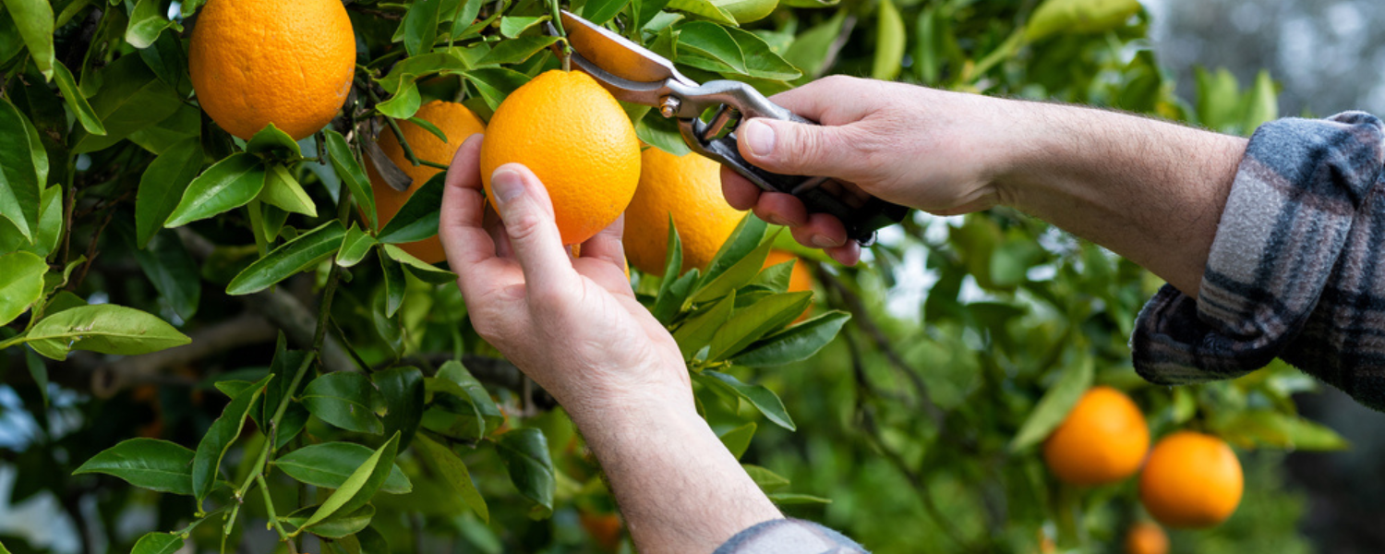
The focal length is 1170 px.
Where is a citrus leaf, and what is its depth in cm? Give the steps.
Pixel: (102, 332)
Opposite edges: (25, 335), (186, 335)
Apparent span = 186 - 25 = 161 px
Physical span: about 7.5 cm
Distance = focal length * physical span / apparent span = 1170 * 7.5 / 161 = 54.5 cm
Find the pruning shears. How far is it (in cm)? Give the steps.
Pixel: (720, 132)
Opposite edges: (548, 27), (884, 226)
Apparent span = sqrt((884 - 548)^2 + (226 - 27)^2) = 391 px
Physical span: about 20.6 cm
Distance = focal length * physical span / apparent span = 1170 * 20.6 / 391 = 61.6 cm
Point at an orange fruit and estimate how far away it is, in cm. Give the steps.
Pixel: (568, 149)
Opposite edges: (517, 89), (620, 215)
Apparent span = sqrt((620 - 517)^2 + (215 - 89)^2) = 163 px
Physical span: about 7.6 cm
Distance = focal length * physical span / apparent span = 1170 * 7.6 / 163 = 54.6 cm
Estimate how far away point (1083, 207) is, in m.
0.753
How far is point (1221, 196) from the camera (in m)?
0.728
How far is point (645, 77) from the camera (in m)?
0.603
